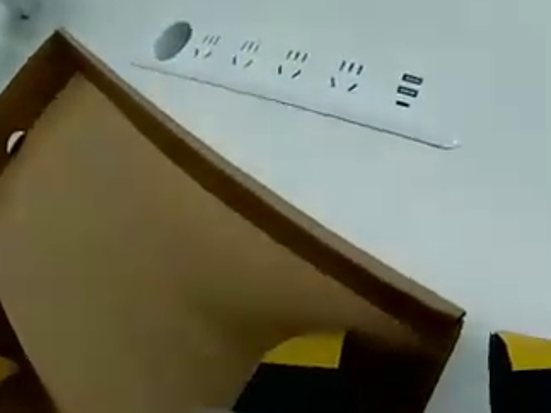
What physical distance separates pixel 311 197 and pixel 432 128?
8.6cm

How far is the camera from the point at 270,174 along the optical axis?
0.754 feet

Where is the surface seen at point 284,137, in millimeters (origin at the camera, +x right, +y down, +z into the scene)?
(5, -44, 232)

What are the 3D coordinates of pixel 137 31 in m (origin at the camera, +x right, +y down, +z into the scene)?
(-0.154, -0.163, 0.317)

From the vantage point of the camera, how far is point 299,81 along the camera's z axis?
0.780ft

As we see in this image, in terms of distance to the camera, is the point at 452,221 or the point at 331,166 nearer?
the point at 452,221

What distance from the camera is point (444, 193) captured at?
191 mm

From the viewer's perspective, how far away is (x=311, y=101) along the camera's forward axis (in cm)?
23.1

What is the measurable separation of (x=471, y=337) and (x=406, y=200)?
8.9 cm

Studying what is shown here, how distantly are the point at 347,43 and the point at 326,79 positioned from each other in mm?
32

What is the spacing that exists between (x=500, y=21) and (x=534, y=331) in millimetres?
219

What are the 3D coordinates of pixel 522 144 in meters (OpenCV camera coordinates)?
(0.148, -0.037, 0.179)

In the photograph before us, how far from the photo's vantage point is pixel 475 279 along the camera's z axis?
175 millimetres

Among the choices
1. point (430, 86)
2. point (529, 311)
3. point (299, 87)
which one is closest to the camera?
point (529, 311)

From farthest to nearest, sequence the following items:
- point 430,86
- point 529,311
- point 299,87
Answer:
point 299,87, point 430,86, point 529,311

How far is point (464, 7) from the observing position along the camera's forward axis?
210mm

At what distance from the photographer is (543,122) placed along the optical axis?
17.5cm

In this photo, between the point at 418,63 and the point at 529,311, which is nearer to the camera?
the point at 529,311

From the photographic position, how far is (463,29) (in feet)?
0.68

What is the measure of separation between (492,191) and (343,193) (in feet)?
0.29

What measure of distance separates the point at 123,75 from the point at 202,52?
9.0cm

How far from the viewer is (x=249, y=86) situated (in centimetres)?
25.0

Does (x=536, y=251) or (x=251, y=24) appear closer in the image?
(x=536, y=251)
